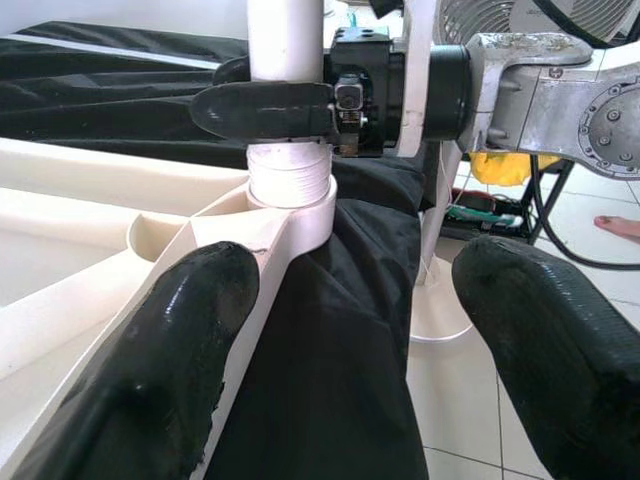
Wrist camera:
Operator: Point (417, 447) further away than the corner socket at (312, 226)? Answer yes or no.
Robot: no
